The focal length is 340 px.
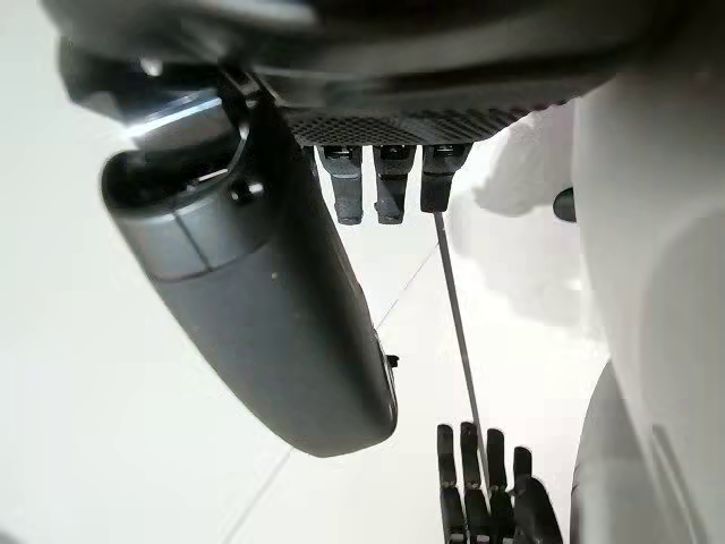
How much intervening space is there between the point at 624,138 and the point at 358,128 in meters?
0.089

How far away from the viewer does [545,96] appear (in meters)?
0.067

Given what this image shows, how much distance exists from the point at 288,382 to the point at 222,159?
1.75 inches

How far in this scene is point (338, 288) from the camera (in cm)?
6.9

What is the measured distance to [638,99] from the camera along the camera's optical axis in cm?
9.8

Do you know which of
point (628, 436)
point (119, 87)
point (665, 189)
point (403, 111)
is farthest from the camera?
point (628, 436)

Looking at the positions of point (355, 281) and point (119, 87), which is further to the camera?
point (355, 281)

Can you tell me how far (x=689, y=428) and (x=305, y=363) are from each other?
0.117 metres

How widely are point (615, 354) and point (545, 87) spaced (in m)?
0.128

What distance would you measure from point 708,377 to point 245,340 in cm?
11.7

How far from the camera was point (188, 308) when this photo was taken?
2.46 inches

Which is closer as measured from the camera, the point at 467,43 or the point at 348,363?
the point at 467,43

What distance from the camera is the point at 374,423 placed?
88 millimetres

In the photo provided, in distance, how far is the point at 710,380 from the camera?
87mm

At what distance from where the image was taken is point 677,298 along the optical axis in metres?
0.100

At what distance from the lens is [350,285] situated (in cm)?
7.4

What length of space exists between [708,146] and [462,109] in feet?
0.208

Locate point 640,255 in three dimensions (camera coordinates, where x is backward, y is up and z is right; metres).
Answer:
(-0.113, 0.009, 0.093)

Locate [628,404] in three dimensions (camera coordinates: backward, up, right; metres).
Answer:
(-0.139, -0.049, 0.110)

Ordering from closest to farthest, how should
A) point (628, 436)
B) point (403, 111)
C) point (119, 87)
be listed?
point (119, 87) → point (403, 111) → point (628, 436)

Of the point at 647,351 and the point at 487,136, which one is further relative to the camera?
the point at 647,351

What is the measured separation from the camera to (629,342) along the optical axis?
13.1 centimetres

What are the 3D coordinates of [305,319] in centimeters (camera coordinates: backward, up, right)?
(-6.5, -0.7, -1.0)
